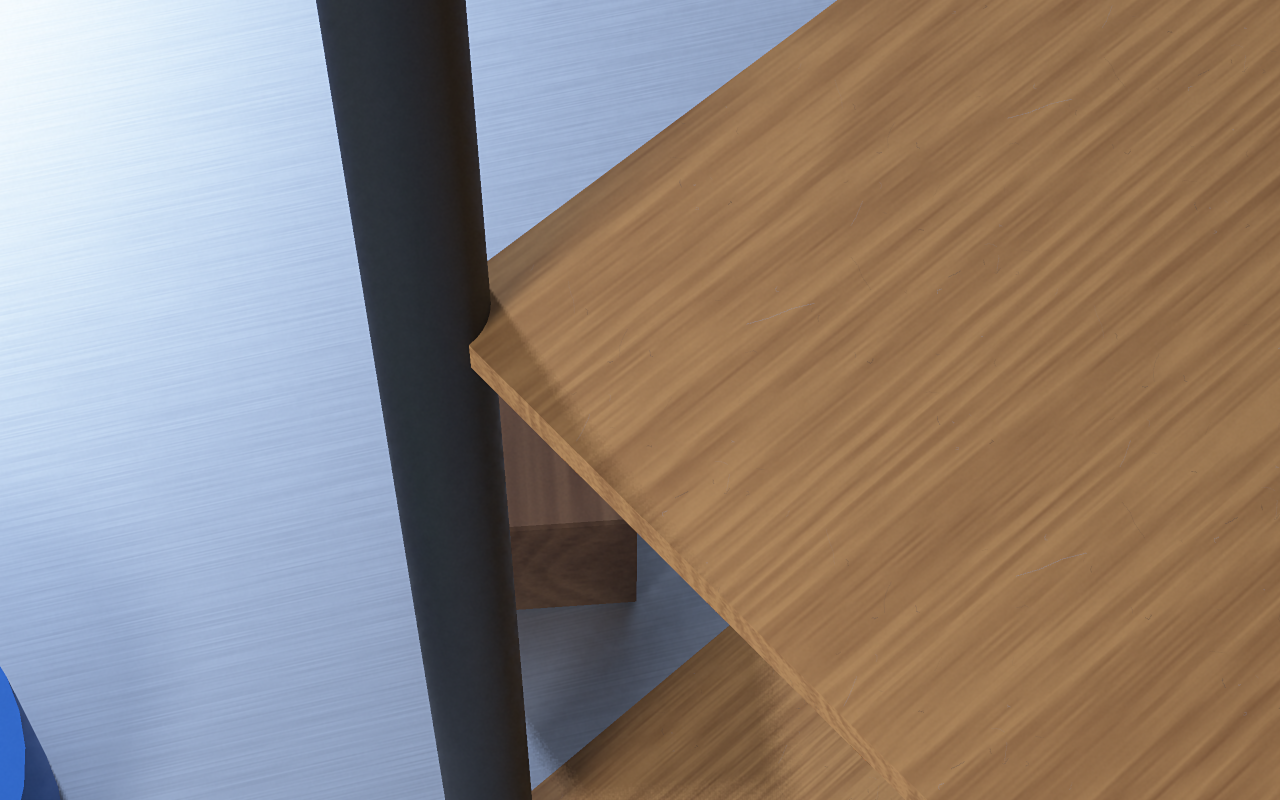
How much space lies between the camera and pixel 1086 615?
1.334 ft

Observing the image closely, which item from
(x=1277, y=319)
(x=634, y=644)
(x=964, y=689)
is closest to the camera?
(x=964, y=689)

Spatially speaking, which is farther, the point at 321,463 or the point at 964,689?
the point at 321,463

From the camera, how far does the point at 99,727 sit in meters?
0.659

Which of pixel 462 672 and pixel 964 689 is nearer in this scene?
pixel 964 689

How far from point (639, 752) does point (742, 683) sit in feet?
0.101

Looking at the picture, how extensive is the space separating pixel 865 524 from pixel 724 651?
0.252 metres

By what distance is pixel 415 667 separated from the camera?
66.7 centimetres

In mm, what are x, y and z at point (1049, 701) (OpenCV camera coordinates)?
(60, 44, 400)

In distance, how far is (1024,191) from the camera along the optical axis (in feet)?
1.455

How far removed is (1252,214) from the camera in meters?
0.441

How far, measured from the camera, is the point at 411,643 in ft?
2.197

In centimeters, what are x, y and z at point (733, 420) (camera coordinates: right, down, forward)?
(1.5, 0.3, 42.2)

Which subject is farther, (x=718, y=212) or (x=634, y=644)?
(x=634, y=644)

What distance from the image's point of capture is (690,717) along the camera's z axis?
2.142 ft

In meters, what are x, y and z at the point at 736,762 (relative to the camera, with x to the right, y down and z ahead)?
(0.023, 0.087, 0.647)

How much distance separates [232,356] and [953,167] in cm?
30.9

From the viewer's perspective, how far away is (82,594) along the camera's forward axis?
676 millimetres

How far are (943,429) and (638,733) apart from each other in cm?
24.6

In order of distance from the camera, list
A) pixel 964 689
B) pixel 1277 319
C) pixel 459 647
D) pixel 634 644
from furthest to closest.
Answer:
pixel 634 644 > pixel 459 647 > pixel 1277 319 > pixel 964 689

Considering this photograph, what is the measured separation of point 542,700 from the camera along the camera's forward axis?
66.3cm

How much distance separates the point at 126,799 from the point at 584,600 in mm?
121

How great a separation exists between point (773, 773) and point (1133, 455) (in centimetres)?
24.4
